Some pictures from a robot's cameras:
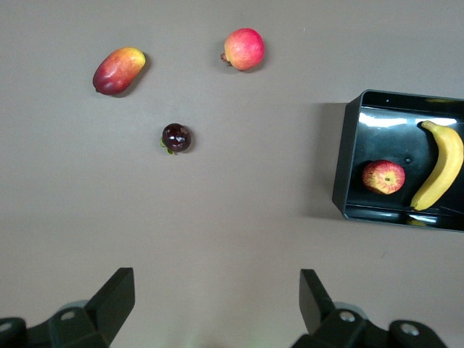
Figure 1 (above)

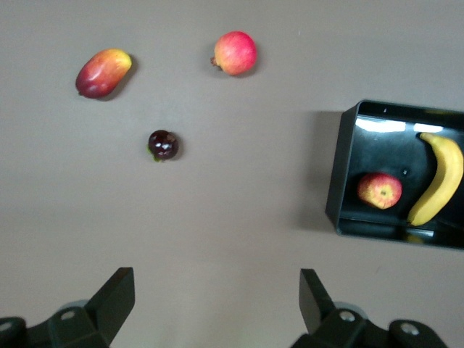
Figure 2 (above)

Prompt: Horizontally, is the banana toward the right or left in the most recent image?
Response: Right.

